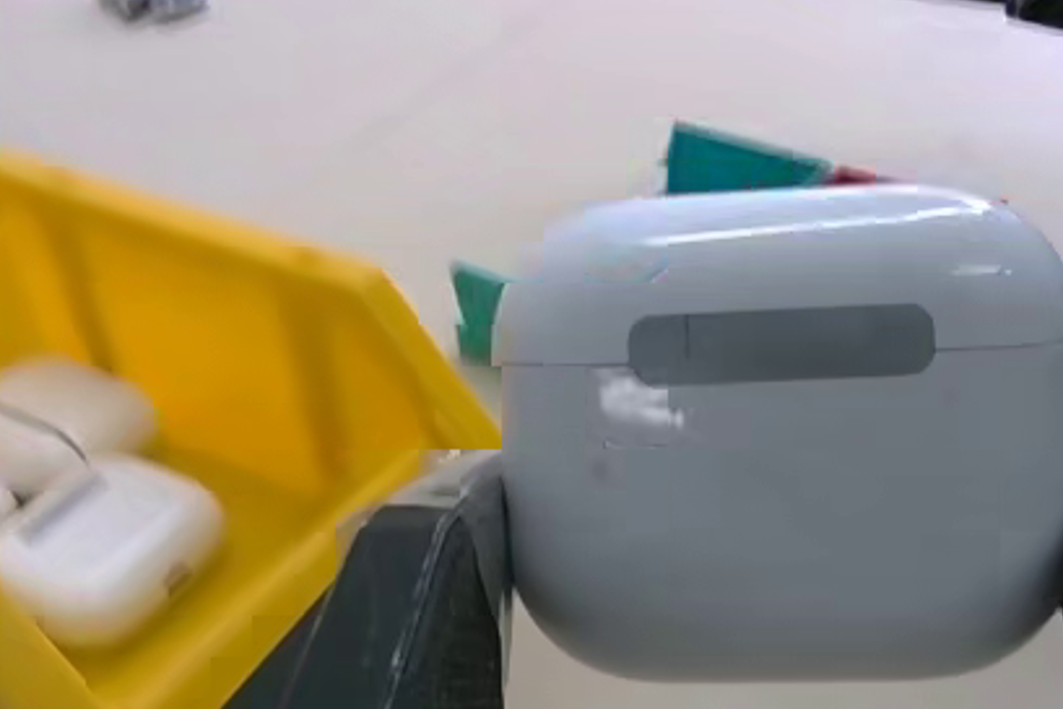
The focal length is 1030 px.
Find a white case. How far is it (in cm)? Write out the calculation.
Pixel: (791, 406)
Endpoints: (788, 193), (788, 676)
Size in the image = 676 - 193 = 483 px
Physical size: about 4.4 cm
Depth = focal length * physical size / size in the image = 1030 * 4.4 / 483 = 9.4 cm
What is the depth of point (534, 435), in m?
0.09
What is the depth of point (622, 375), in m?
0.09
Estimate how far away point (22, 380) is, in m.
0.29
